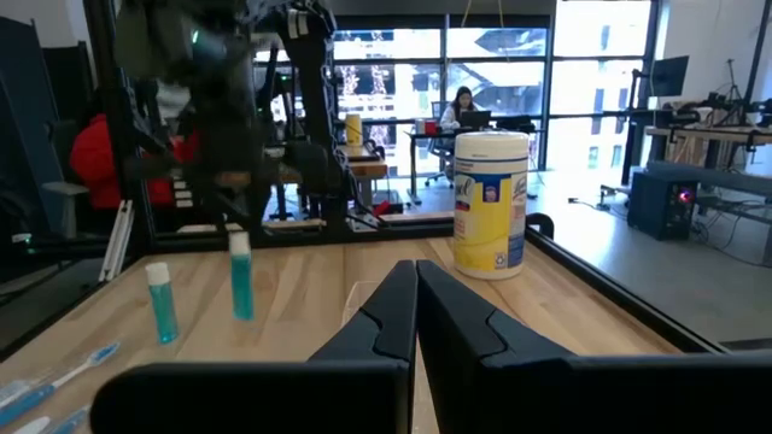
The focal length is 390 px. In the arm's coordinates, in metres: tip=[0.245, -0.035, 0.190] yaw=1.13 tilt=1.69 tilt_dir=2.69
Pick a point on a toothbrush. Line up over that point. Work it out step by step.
Toothbrush: pixel (39, 396)
Where the gripper would land: below the picture
Offset right in the picture ≈ -0.341 m
Offset up in the picture ≈ 0.211 m
Picture right, in the arm's axes = (cos(yaw), sin(yaw)) = (cos(1.13), sin(1.13)) = (0.427, 0.904)
Picture up, in the arm's axes = (-sin(yaw), cos(yaw)) = (-0.904, 0.427)
Move = offset right * picture right + offset up * picture up = -0.341 * (0.427, 0.904) + 0.211 * (-0.904, 0.427) = (-0.336, -0.218) m
New position = tip + move = (0.245, -0.035) + (-0.336, -0.218) = (-0.091, -0.253) m
Length of the move = sqrt((-0.336)^2 + (-0.218)^2) = 0.401 m
Lined up before moving (within 0.02 m)? 0.401 >= 0.02, so no
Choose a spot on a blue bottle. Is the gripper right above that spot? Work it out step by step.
Blue bottle: pixel (159, 282)
Where the gripper would land: below the picture
Offset right in the picture ≈ -0.266 m
Offset up in the picture ≈ 0.304 m
Picture right, in the arm's axes = (cos(yaw), sin(yaw)) = (cos(1.13), sin(1.13)) = (0.427, 0.904)
Picture up, in the arm's axes = (-sin(yaw), cos(yaw)) = (-0.904, 0.427)
Move = offset right * picture right + offset up * picture up = -0.266 * (0.427, 0.904) + 0.304 * (-0.904, 0.427) = (-0.388, -0.111) m
New position = tip + move = (0.245, -0.035) + (-0.388, -0.111) = (-0.143, -0.146) m
Length of the move = sqrt((-0.388)^2 + (-0.111)^2) = 0.404 m
Lined up (within 0.02 m)? 0.404 >= 0.02, so no
